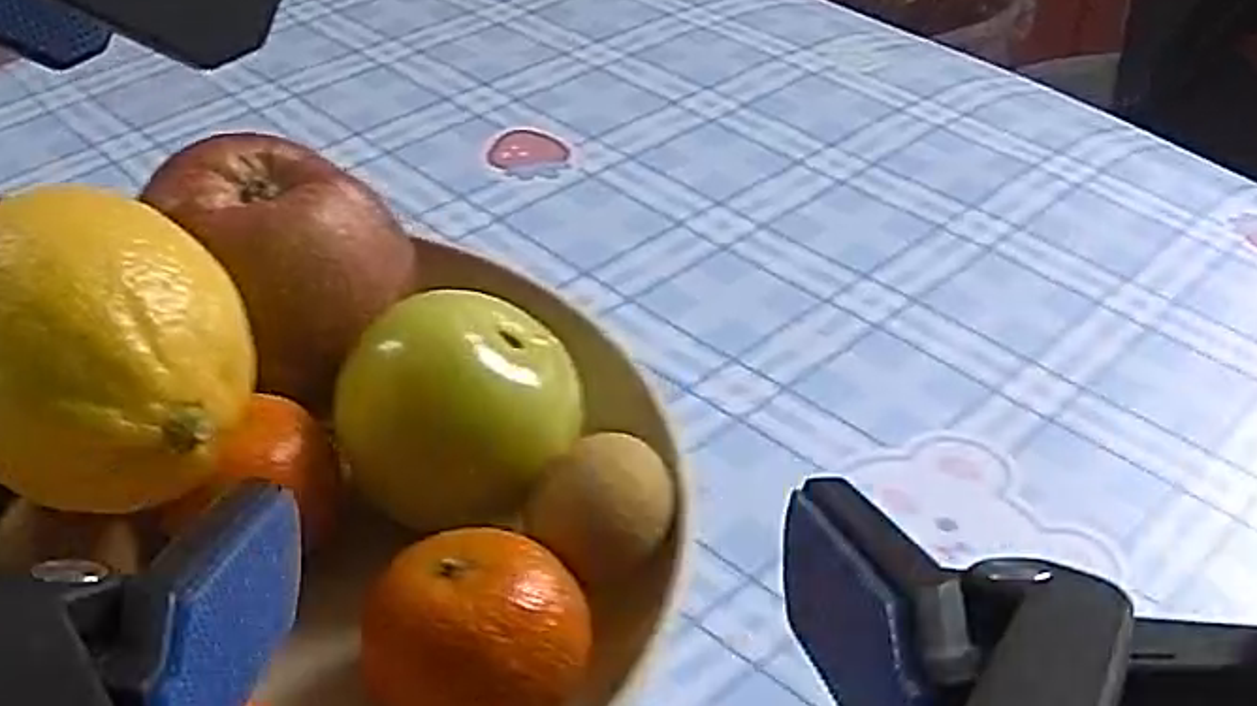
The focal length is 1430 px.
Camera distance of the green apple @ (452,400) (centimeters)? Tell me briefly.
The range from the camera to the green apple @ (452,400) is 24.4 cm.
check: width of the green apple @ (452,400) < 3 cm?
No.
